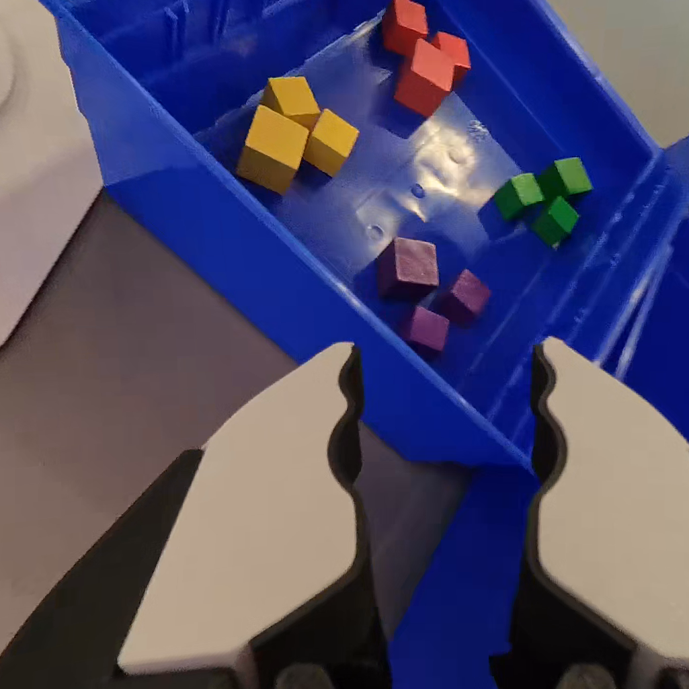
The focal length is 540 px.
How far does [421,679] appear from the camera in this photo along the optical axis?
0.661 ft

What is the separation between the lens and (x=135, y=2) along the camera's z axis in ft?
0.661

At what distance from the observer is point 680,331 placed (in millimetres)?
320

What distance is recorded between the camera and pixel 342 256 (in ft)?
0.987

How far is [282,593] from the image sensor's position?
0.224 ft

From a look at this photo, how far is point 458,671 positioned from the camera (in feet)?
0.603

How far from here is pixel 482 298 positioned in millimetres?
299

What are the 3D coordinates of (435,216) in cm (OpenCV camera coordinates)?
(6.0, -7.6, 33.1)

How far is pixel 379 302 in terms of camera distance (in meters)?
0.300

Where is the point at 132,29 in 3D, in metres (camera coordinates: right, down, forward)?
(-0.066, -0.104, 0.209)

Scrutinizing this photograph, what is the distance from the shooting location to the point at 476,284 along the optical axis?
11.80 inches
